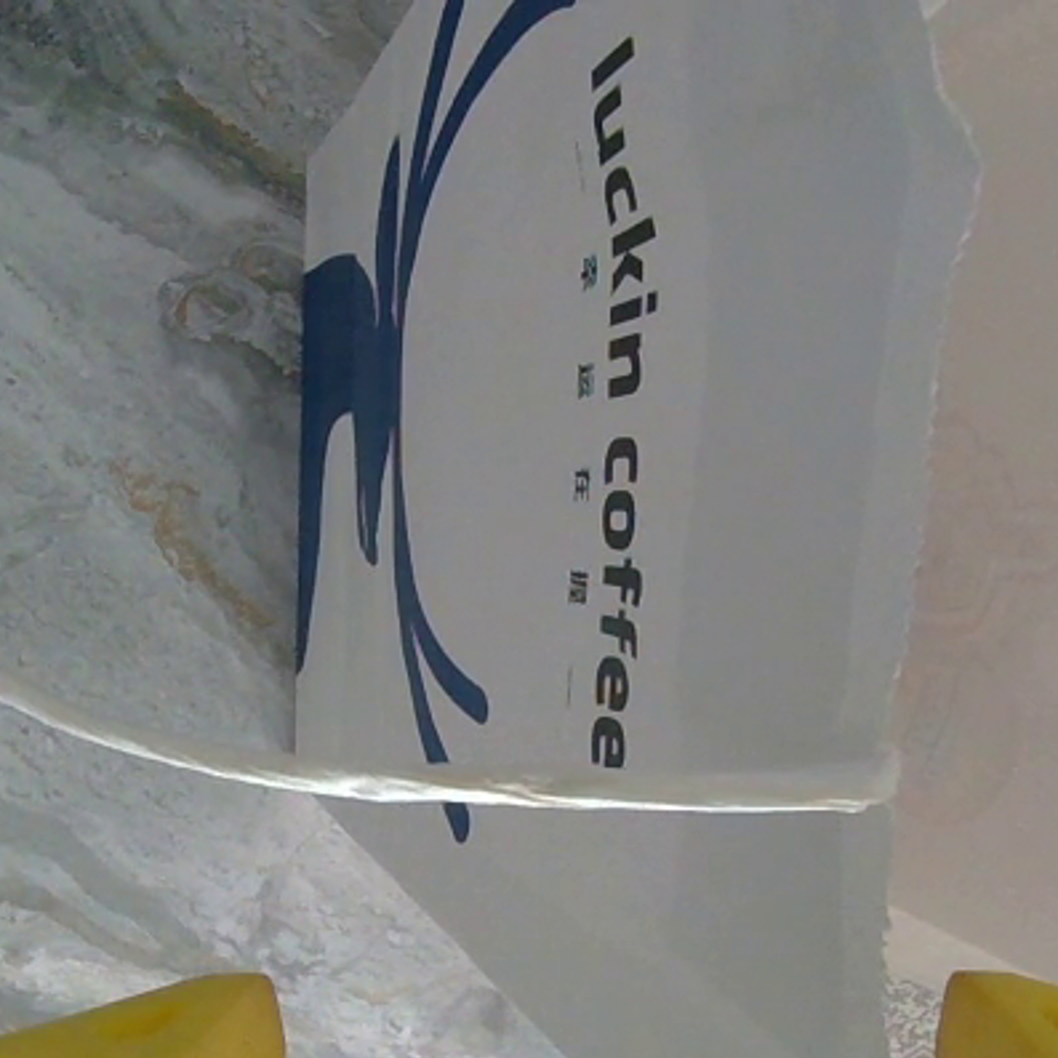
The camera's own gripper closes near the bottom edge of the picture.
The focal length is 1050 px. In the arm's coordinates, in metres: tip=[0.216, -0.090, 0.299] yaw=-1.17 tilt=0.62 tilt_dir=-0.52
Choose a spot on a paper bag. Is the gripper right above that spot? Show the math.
Paper bag: at (630, 246)
Where the gripper would land: (180, 682)
Gap right in the image ≈ 0.034 m
Gap up in the image ≈ 0.085 m
Image right, in the arm's axes = (cos(yaw), sin(yaw)) = (cos(-1.17), sin(-1.17)) = (0.390, -0.921)
Image up, in the arm's axes = (-sin(yaw), cos(yaw)) = (0.921, 0.390)
Move = gap right × image right + gap up × image up = 0.034 × (0.390, -0.921) + 0.085 × (0.921, 0.390) = (0.092, 0.002) m
Goal = tip + move = (0.216, -0.090) + (0.092, 0.002) = (0.308, -0.088) m
Length of the move = √(0.092² + 0.002²) = 0.092 m
Lined up (within 0.02 m)? 0.092 ≥ 0.02, so no
